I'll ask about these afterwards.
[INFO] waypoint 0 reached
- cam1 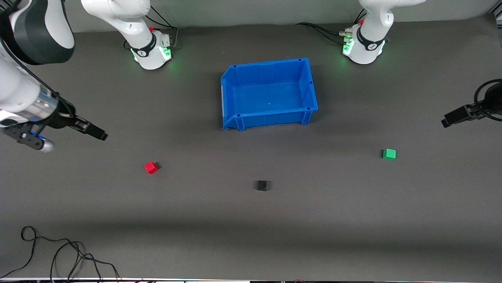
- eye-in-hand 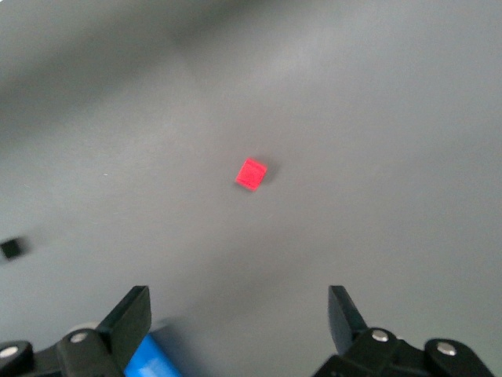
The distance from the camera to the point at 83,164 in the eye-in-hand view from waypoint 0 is 52 cm.
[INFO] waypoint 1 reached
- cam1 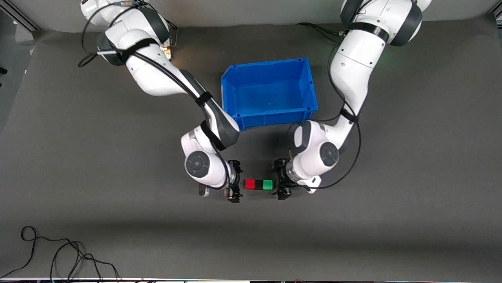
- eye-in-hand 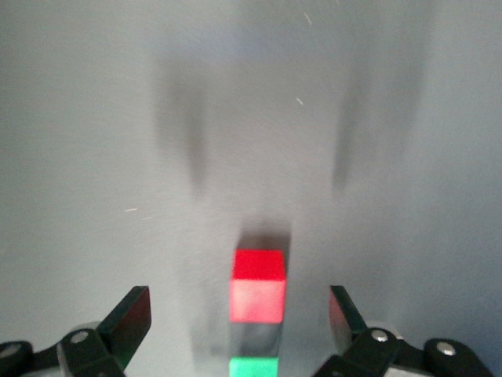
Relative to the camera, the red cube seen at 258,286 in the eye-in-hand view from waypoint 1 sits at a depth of 19 cm.
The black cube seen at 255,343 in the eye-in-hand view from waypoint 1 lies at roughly 25 cm from the camera.
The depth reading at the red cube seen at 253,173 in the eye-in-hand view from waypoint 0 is 50 cm.
